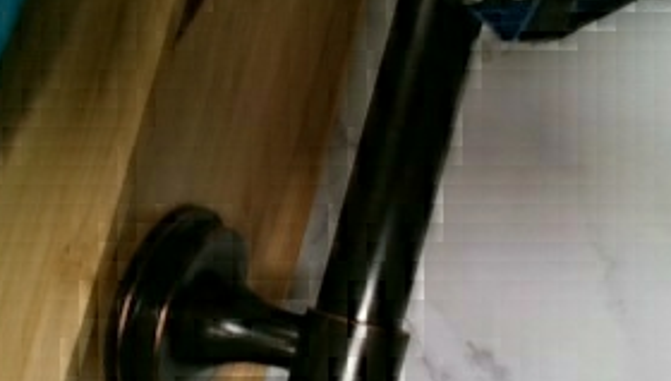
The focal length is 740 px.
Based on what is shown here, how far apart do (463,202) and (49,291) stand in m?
0.150

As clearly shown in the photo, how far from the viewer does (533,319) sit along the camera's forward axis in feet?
0.797

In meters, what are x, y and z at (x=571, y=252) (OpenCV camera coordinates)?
(0.079, 0.021, 0.244)

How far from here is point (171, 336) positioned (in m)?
0.158

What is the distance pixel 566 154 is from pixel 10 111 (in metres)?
0.174

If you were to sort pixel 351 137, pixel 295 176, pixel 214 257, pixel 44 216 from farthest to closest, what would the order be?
pixel 351 137 > pixel 295 176 > pixel 214 257 > pixel 44 216

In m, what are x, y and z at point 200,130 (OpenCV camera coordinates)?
(-0.030, -0.013, 0.169)

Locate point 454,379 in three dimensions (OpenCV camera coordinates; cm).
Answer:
(4.0, 6.4, 24.5)

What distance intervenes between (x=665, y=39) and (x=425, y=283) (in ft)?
0.380

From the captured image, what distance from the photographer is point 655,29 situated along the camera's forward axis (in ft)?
0.817

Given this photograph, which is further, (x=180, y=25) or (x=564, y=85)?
(x=564, y=85)

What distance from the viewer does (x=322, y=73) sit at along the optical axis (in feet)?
0.800

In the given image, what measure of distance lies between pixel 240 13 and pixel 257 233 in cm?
6.8

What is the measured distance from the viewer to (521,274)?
0.807ft

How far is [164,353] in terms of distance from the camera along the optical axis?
6.16 inches

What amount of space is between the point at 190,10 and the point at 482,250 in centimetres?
13.8

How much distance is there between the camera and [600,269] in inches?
9.47

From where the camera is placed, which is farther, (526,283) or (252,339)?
(526,283)

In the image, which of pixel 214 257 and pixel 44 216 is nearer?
pixel 44 216

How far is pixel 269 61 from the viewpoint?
0.199 meters

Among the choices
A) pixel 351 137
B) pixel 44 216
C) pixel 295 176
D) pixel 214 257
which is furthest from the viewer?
pixel 351 137

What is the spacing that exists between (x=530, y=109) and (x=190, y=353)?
0.150 m

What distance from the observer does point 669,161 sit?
24.1 centimetres
